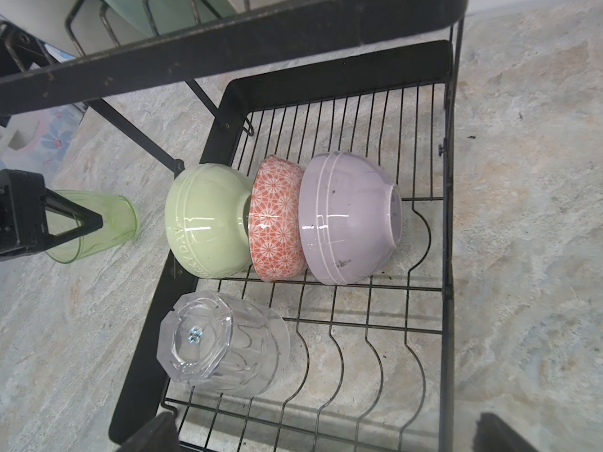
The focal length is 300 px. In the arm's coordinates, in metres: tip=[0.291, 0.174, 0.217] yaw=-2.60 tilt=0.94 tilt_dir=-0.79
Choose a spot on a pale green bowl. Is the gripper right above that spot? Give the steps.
Pale green bowl: at (210, 192)
Where the gripper would land: (392, 414)
Error right in the picture ≈ -0.135 m
Error up in the picture ≈ 0.175 m
Picture right, in the arm's axes = (cos(yaw), sin(yaw)) = (cos(-2.60), sin(-2.60)) = (-0.857, -0.516)
Picture up, in the arm's axes = (-sin(yaw), cos(yaw)) = (0.516, -0.857)
Move = error right × picture right + error up × picture up = -0.135 × (-0.857, -0.516) + 0.175 × (0.516, -0.857) = (0.206, -0.080) m
Target = tip + move = (0.291, 0.174) + (0.206, -0.080) = (0.497, 0.094) m
Length of the move = √(0.206² + (-0.080)²) = 0.221 m
Lined up (within 0.02 m)? 0.221 ≥ 0.02, so no
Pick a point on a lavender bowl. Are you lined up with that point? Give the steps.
Lavender bowl: at (348, 195)
Where the gripper would land: (392, 414)
Error right in the picture ≈ -0.007 m
Error up in the picture ≈ 0.142 m
Picture right, in the arm's axes = (cos(yaw), sin(yaw)) = (cos(-2.60), sin(-2.60)) = (-0.857, -0.516)
Picture up, in the arm's axes = (-sin(yaw), cos(yaw)) = (0.516, -0.857)
Move = error right × picture right + error up × picture up = -0.007 × (-0.857, -0.516) + 0.142 × (0.516, -0.857) = (0.079, -0.118) m
Target = tip + move = (0.291, 0.174) + (0.079, -0.118) = (0.370, 0.056) m
Length of the move = √(0.079² + (-0.118)²) = 0.142 m
Lined up (within 0.02 m)? 0.142 ≥ 0.02, so no
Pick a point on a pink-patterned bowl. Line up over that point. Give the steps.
Pink-patterned bowl: at (273, 216)
Where the gripper would land: (392, 414)
Error right in the picture ≈ -0.070 m
Error up in the picture ≈ 0.139 m
Picture right, in the arm's axes = (cos(yaw), sin(yaw)) = (cos(-2.60), sin(-2.60)) = (-0.857, -0.516)
Picture up, in the arm's axes = (-sin(yaw), cos(yaw)) = (0.516, -0.857)
Move = error right × picture right + error up × picture up = -0.070 × (-0.857, -0.516) + 0.139 × (0.516, -0.857) = (0.132, -0.083) m
Target = tip + move = (0.291, 0.174) + (0.132, -0.083) = (0.423, 0.091) m
Length of the move = √(0.132² + (-0.083)²) = 0.156 m
Lined up to begin with (within 0.02 m)? 0.156 ≥ 0.02, so no
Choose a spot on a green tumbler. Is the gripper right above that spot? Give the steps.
Green tumbler: at (96, 244)
Where the gripper would land: (392, 414)
Error right in the picture ≈ -0.354 m
Error up in the picture ≈ 0.188 m
Picture right, in the arm's axes = (cos(yaw), sin(yaw)) = (cos(-2.60), sin(-2.60)) = (-0.857, -0.516)
Picture up, in the arm's axes = (-sin(yaw), cos(yaw)) = (0.516, -0.857)
Move = error right × picture right + error up × picture up = -0.354 × (-0.857, -0.516) + 0.188 × (0.516, -0.857) = (0.400, 0.022) m
Target = tip + move = (0.291, 0.174) + (0.400, 0.022) = (0.691, 0.196) m
Length of the move = √(0.400² + 0.022²) = 0.401 m
Lined up (within 0.02 m)? 0.401 ≥ 0.02, so no
